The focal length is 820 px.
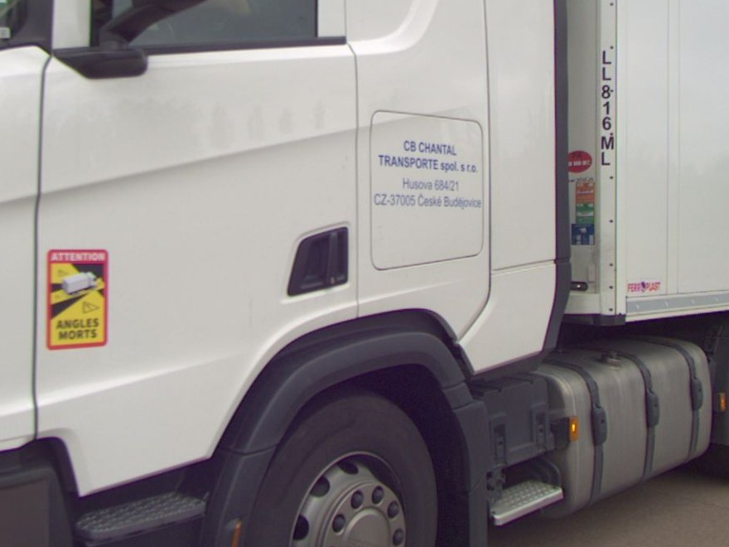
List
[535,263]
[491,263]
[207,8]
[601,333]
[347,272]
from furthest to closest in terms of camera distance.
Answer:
[601,333], [535,263], [491,263], [347,272], [207,8]

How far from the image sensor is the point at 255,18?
2.46m

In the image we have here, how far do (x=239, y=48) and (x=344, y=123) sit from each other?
0.47 meters

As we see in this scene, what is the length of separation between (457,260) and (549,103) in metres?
0.93

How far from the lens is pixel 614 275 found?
422 centimetres

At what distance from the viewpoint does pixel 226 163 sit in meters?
2.47

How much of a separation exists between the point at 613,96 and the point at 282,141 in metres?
2.27

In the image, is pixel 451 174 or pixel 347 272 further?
pixel 451 174

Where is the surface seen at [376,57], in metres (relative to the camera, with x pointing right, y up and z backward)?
(0.04, 0.70, -2.77)

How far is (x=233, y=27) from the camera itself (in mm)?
2493

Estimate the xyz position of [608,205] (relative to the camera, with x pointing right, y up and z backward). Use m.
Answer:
(1.20, 0.33, -4.27)

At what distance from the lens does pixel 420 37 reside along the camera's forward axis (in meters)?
3.02

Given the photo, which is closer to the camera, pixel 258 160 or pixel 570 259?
pixel 258 160

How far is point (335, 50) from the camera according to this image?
2635mm

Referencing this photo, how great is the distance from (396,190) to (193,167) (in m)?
0.82

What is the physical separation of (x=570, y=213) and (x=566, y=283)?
0.30 m

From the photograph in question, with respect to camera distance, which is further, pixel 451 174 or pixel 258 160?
pixel 451 174

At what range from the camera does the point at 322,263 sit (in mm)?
2723

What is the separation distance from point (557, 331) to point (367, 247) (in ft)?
8.99

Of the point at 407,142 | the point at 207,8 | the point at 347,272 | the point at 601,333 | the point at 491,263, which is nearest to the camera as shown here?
the point at 207,8

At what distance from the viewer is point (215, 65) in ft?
8.06

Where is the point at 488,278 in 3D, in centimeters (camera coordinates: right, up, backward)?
(48, -2, -330)

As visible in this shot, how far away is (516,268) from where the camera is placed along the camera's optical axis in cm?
346
